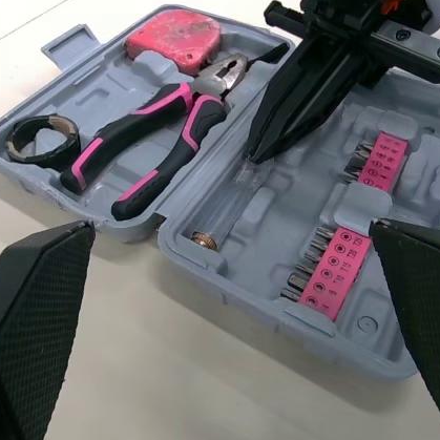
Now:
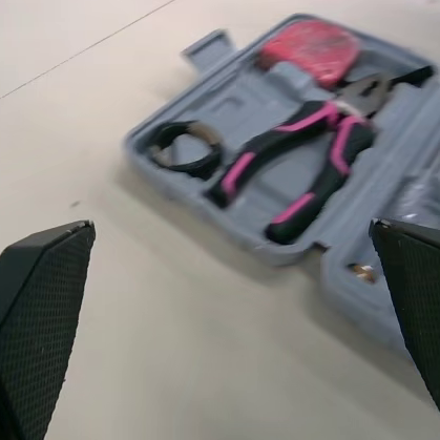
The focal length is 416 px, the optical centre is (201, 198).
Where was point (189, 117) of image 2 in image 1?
[52, 110]
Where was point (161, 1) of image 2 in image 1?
[43, 6]
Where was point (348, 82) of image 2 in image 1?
[208, 64]
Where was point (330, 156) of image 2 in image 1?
[182, 134]
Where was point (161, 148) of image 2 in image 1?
[21, 143]
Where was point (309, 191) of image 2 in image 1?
[155, 168]
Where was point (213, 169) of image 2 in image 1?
[69, 158]
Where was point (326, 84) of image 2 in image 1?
[187, 68]
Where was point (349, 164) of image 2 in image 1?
[200, 139]
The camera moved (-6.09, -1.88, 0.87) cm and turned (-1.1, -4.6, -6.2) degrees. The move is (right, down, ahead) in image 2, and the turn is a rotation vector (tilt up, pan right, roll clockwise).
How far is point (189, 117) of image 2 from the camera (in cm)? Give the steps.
In image 1: (52, 110)
Lens distortion: small
Without the rotation = (52, 110) rotated by (1.1, 4.6, 6.2) degrees = (99, 90)
Shift in x = 99 - 189 = -90 px
Pixels from centre = 99 - 201 = -102 px
Depth = (focal length * move right - pixels from centre * move ahead) / shift = (416 * (-6.09) - (-102) * 0.87) / (-90) = (-2533.44 - (-88.74)) / (-90) = -2444.7 / (-90) = 27.2 cm
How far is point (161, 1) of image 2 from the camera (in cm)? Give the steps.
In image 1: (43, 6)
Lens distortion: small
Without the rotation = (43, 6) rotated by (1.1, 4.6, 6.2) degrees = (100, -13)
Shift in x = 100 - 161 = -61 px
Pixels from centre = 100 - 201 = -101 px
Depth = (focal length * move right - pixels from centre * move ahead) / shift = (416 * (-6.09) - (-101) * 0.87) / (-61) = (-2533.44 - (-87.87)) / (-61) = -2445.57 / (-61) = 40.1 cm
